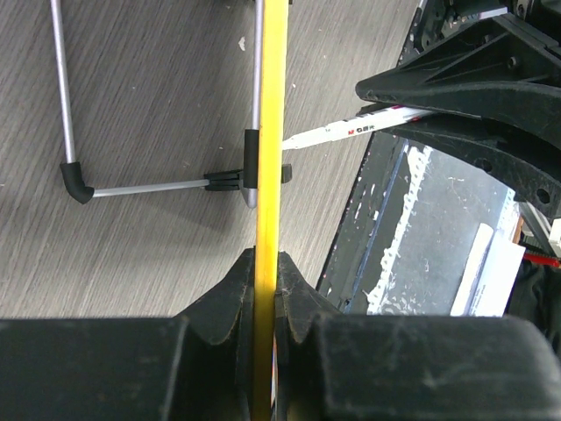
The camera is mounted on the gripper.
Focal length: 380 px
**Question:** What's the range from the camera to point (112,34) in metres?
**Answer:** about 0.230 m

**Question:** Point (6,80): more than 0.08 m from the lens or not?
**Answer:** yes

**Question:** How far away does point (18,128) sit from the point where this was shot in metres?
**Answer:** about 0.205 m

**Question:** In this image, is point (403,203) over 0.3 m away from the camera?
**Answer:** yes

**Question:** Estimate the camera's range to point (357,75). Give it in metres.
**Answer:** about 0.396 m

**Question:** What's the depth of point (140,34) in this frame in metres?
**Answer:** about 0.242 m

